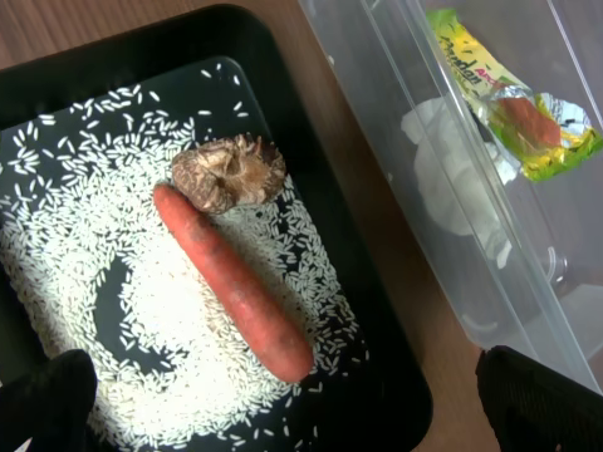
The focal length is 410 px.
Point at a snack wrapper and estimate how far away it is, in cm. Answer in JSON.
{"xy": [538, 123], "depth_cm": 23.0}
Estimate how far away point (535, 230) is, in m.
0.318
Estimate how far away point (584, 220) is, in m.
0.294
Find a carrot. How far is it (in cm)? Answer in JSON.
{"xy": [275, 339], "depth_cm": 22.3}
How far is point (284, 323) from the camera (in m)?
0.227
